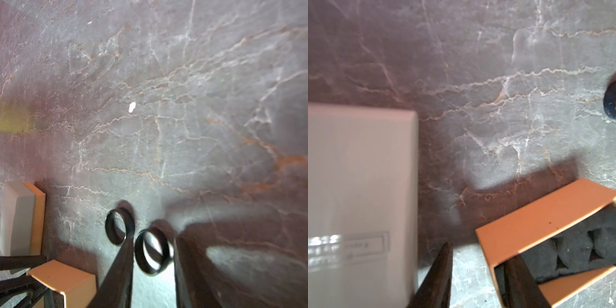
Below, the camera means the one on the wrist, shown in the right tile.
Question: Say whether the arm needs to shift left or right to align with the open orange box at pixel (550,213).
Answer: right

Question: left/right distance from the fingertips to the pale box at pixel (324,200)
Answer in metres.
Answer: left: 0.042 m

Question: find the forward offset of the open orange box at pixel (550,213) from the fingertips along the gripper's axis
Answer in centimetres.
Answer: 0.7 cm

